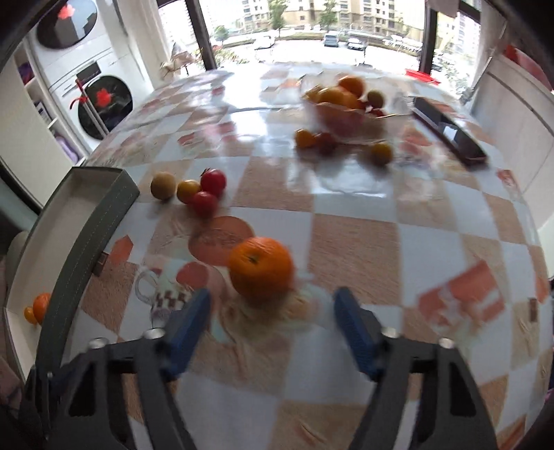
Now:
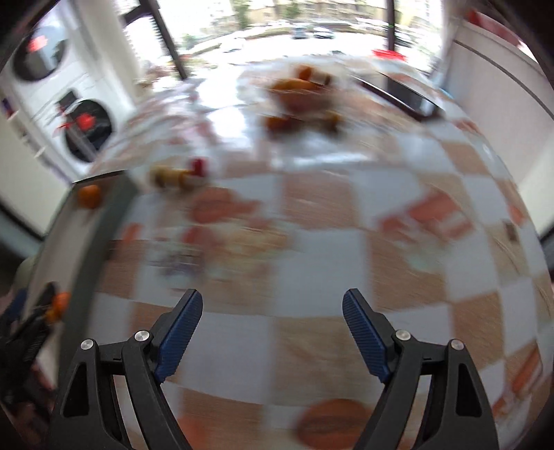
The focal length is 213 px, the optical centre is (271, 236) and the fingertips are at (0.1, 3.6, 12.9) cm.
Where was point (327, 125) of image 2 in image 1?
[370, 156]
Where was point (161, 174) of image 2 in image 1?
[167, 184]
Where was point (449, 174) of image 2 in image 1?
[490, 239]
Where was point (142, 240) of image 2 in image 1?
[134, 263]
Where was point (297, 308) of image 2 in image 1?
[311, 393]
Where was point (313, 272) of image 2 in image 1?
[335, 354]
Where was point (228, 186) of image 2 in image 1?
[244, 216]
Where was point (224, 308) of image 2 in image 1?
[226, 379]
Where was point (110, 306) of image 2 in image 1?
[92, 332]
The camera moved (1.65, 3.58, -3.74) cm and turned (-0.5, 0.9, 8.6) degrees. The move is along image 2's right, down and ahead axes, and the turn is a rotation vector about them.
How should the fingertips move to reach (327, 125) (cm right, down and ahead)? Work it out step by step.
Same point in image 1: (370, 156)
Lens distortion: too large to triangulate
Depth ≈ 21.1 cm
Right of the camera ≈ 6.3 cm
Down from the camera ≈ -12.5 cm
From the fingertips = (right, down, depth) - fingertips = (6.3, -12.5, 21.1) - (0.1, 3.6, 12.9) = (6.2, -16.1, 8.2) cm
Between the fingers? no
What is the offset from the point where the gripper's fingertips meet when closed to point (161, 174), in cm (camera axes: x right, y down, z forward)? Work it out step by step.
Same point in image 1: (167, 184)
Lens distortion: too large to triangulate
Depth ≈ 20.9 cm
Right of the camera ≈ -12.3 cm
Down from the camera ≈ -7.0 cm
From the fingertips = (right, down, depth) - fingertips = (-12.3, -7.0, 20.9) - (0.1, 3.6, 12.9) = (-12.4, -10.6, 8.0) cm
Between the fingers? no
